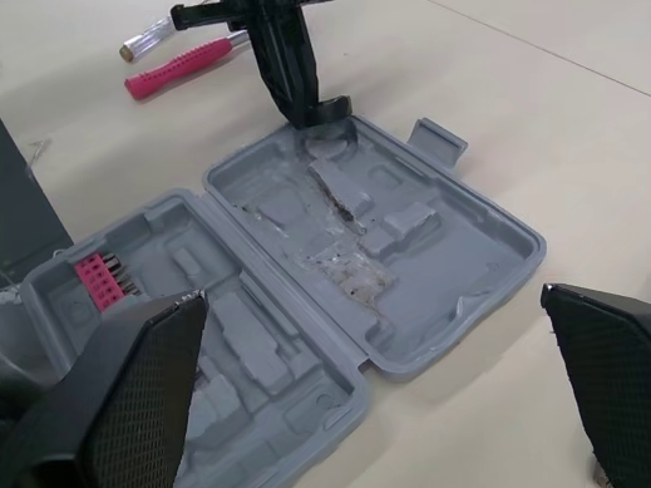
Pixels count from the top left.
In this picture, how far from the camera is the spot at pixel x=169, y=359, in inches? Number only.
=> 3.2
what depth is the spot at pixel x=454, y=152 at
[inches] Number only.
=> 12.1
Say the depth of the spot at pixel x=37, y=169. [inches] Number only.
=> 15.6
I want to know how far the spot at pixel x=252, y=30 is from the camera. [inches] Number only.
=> 12.3
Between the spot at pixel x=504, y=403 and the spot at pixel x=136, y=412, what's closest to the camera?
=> spot at pixel x=136, y=412
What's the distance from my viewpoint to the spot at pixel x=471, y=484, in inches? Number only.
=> 8.4
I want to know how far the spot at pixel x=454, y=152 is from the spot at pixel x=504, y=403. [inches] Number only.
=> 6.0
